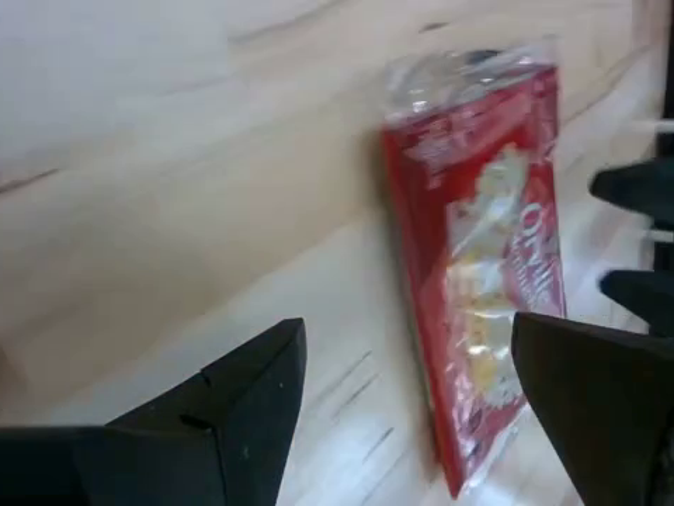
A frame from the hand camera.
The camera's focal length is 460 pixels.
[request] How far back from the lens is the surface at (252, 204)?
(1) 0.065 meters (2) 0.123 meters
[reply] (2) 0.123 meters
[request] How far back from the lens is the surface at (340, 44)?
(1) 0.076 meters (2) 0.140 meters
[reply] (2) 0.140 meters
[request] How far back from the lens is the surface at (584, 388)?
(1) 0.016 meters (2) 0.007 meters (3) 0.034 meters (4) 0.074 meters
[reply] (4) 0.074 meters
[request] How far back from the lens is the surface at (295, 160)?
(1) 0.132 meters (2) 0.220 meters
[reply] (1) 0.132 meters
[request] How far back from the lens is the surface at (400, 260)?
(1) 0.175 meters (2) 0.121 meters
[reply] (1) 0.175 meters
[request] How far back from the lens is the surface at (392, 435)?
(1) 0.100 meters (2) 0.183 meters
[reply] (2) 0.183 meters
